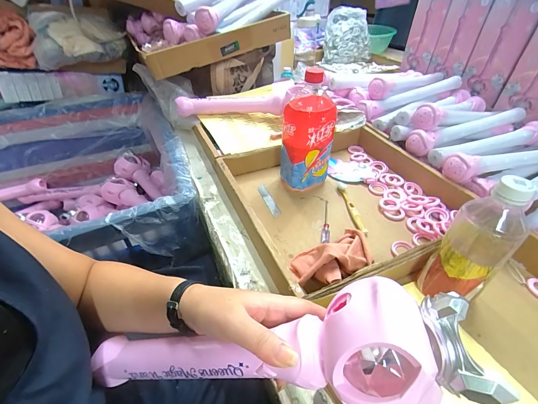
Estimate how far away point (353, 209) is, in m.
0.515
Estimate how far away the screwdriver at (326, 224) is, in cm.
49.2
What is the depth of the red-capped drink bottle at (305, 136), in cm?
51.8
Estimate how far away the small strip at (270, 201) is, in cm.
53.6
